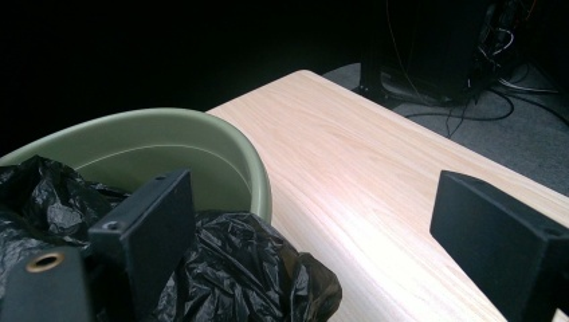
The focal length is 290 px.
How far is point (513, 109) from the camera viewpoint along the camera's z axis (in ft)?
4.96

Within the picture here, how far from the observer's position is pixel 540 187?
1.170 ft

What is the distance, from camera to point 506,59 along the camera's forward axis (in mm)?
1548

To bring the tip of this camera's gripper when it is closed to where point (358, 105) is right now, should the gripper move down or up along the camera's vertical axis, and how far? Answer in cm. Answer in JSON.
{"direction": "up", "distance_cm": 10.9}

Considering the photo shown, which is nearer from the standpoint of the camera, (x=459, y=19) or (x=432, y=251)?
(x=432, y=251)

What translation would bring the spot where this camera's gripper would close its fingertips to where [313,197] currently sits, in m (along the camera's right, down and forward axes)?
(0.031, 0.043, 0.282)

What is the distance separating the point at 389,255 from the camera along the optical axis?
0.32 metres

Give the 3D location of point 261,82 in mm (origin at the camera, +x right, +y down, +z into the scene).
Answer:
(-100, -342, 1276)

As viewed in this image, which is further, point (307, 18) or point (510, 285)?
point (307, 18)

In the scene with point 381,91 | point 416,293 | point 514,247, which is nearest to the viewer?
point 514,247

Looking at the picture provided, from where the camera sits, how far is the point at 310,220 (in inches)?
14.50

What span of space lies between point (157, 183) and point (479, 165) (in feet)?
1.43

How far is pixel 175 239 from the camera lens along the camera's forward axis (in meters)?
0.08

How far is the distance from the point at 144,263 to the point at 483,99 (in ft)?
6.39

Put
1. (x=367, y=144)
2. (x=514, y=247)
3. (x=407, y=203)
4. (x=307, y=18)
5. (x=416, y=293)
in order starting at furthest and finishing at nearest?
1. (x=307, y=18)
2. (x=367, y=144)
3. (x=407, y=203)
4. (x=416, y=293)
5. (x=514, y=247)

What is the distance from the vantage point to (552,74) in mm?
1459

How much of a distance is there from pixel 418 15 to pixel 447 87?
1.284 feet

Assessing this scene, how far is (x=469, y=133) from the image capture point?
143.8 centimetres

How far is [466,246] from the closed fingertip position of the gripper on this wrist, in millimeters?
56

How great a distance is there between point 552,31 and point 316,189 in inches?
70.10

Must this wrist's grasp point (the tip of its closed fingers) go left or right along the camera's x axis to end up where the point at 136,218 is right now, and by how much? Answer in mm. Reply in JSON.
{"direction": "left", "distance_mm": 42}

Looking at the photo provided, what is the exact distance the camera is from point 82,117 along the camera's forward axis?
99.1 cm

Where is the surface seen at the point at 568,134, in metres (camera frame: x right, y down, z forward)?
(1.309, -0.120, 1.337)

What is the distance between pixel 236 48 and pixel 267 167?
0.83m

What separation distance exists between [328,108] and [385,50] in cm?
113.9

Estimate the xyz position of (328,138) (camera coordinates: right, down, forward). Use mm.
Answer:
(72, -36, 480)

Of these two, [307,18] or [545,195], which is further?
[307,18]
